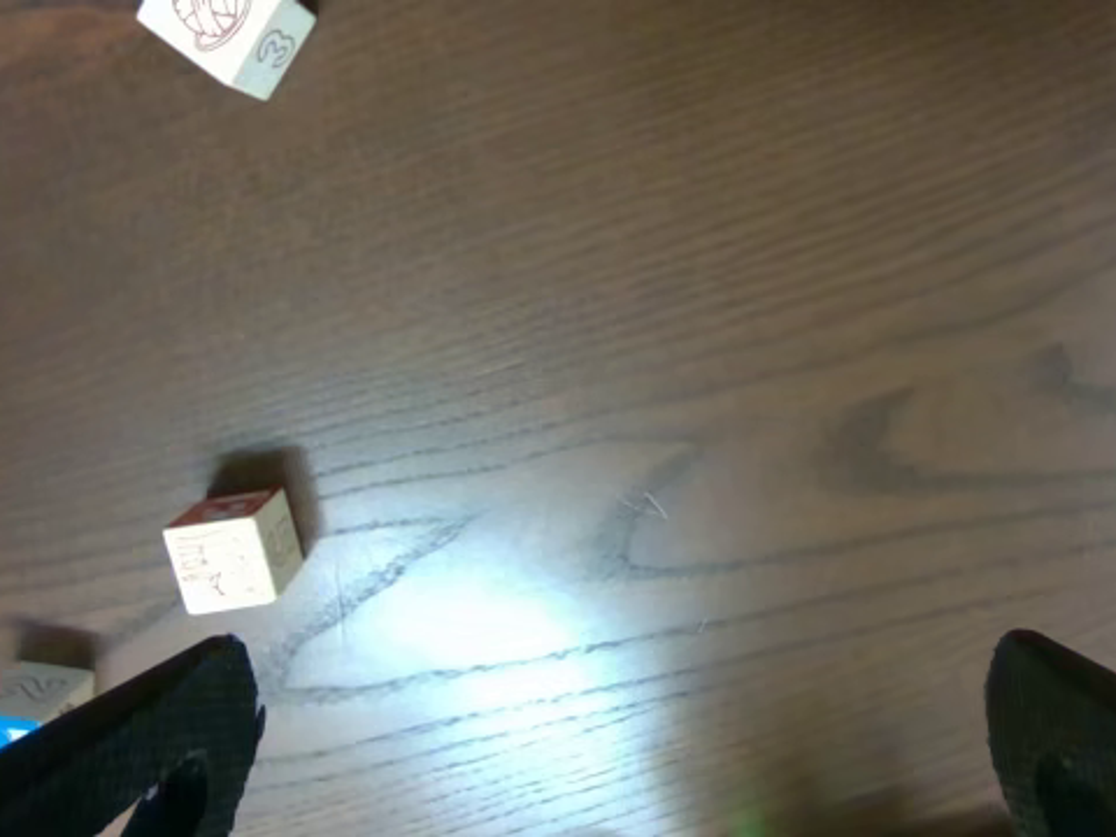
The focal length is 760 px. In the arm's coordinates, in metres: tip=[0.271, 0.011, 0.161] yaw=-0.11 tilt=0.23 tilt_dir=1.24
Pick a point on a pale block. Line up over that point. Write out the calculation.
Pale block: at (231, 538)
Spot straight below the gripper: (585, 414)
Offset right in the picture ≈ -0.112 m
Offset up in the picture ≈ -0.033 m
Picture right, in the arm's axes = (cos(yaw), sin(yaw)) = (cos(-0.11), sin(-0.11)) = (0.994, -0.110)
Picture up, in the arm's axes = (-sin(yaw), cos(yaw)) = (0.110, 0.994)
Move = offset right · picture right + offset up · picture up = -0.112 · (0.994, -0.110) + (-0.033) · (0.110, 0.994) = (-0.115, -0.020) m
Goal = tip + move = (0.271, 0.011) + (-0.115, -0.020) = (0.156, -0.009) m
Length of the move = √((-0.115)² + (-0.020)²) = 0.117 m
Lined up before the move (within 0.02 m)? 0.117 ≥ 0.02, so no
